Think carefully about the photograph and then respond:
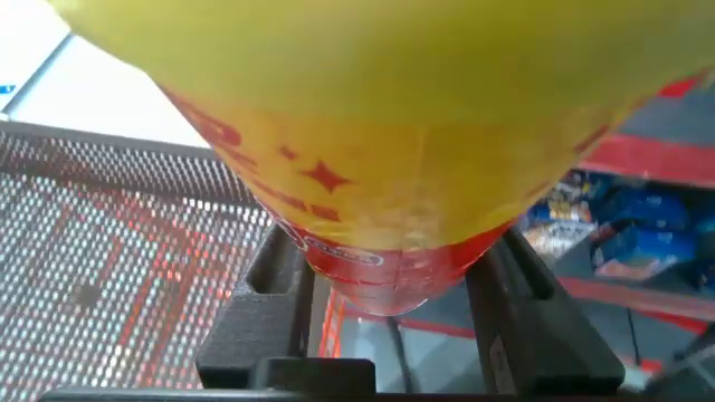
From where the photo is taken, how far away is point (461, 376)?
4.198 ft

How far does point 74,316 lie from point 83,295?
0.02 metres

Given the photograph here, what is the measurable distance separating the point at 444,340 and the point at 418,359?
11.6cm

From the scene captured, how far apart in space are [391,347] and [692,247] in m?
0.92

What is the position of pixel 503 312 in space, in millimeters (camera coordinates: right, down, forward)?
(31, 23, 77)

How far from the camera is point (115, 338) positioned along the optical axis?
0.40 metres

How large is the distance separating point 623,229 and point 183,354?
2.549 ft

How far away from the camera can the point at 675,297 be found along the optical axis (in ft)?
2.59

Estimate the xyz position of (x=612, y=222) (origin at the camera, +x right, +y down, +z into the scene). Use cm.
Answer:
(49.3, 3.4, 70.5)

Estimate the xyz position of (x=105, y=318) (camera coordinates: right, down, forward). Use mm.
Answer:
(-279, 127, 407)

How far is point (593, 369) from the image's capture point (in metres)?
0.06

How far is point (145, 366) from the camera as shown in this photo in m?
0.39

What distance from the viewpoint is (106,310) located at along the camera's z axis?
0.41 m

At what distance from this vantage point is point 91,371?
0.39m

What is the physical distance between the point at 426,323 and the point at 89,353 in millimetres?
1101

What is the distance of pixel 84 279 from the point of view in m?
0.42

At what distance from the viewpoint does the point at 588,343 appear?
6.8 cm
